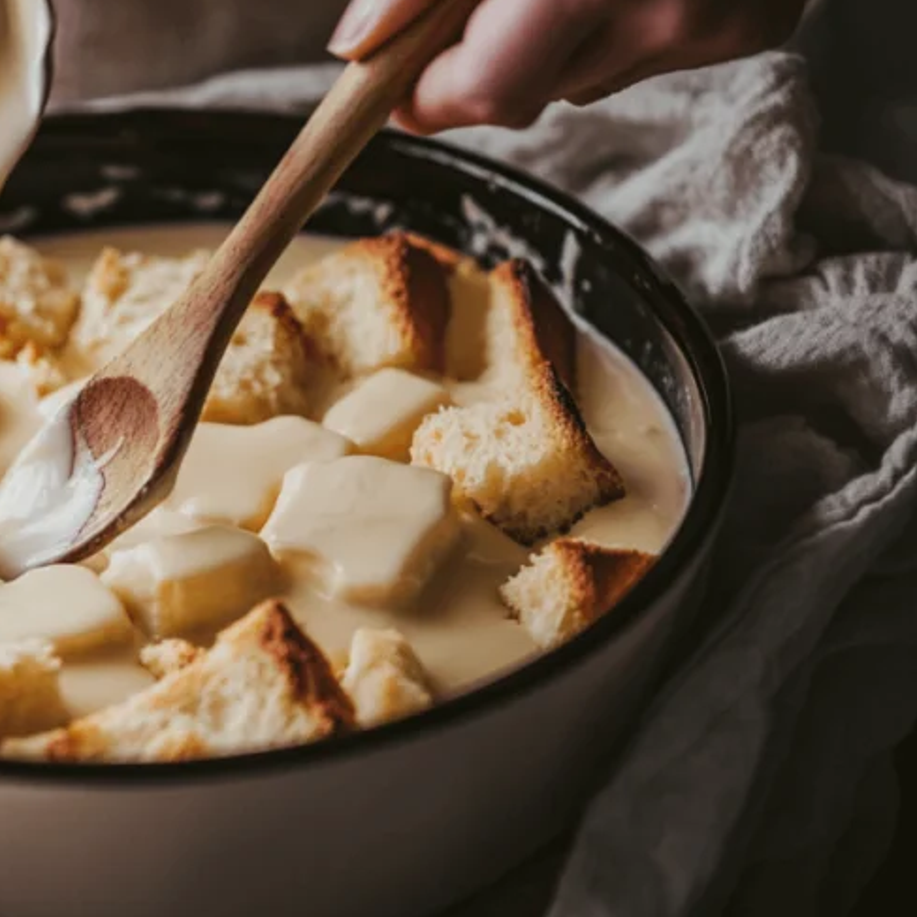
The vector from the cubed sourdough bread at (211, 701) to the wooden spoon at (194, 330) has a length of 12 cm.
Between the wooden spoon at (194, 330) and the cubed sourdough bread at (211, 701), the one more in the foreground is the cubed sourdough bread.
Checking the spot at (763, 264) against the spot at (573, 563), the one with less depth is the spot at (573, 563).
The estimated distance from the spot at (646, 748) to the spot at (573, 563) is 4 cm.
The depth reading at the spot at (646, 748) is 59 cm.
